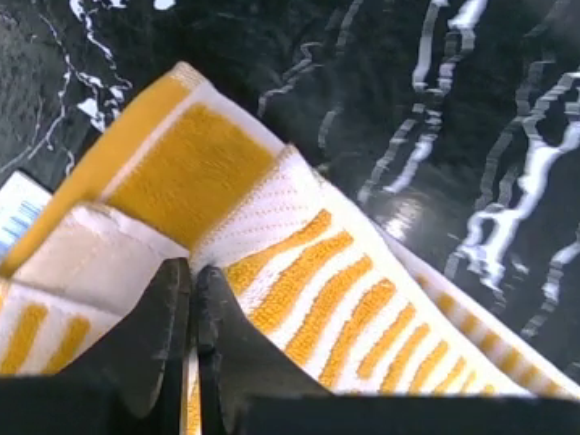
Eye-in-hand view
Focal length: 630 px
Query: How far is the spot at [256, 28] from me, looking through this camera? Round it.
Result: 0.21 m
Query: Measure how far the spot at [247, 13] and the spot at [247, 44] are from each other. Round it.
Result: 0.01 m
Query: Based on this photo, what's the distance between the spot at [180, 15] and the spot at [71, 308]? Round it.
Result: 0.11 m
Query: What's the z-distance of the spot at [180, 15] from the camera? Round it.
Result: 0.20 m
Query: The spot at [247, 13] is how far from the camera? Round it.
Result: 0.21 m
Query: Compare the depth of the spot at [247, 44] and the spot at [467, 371]. Which is farther?
Result: the spot at [467, 371]
Query: For the log: distance between the spot at [467, 371] and the spot at [28, 207]? Round it.
Result: 0.19 m
Query: How much distance separates the camera from the spot at [28, 207]? Round it.
Result: 0.21 m
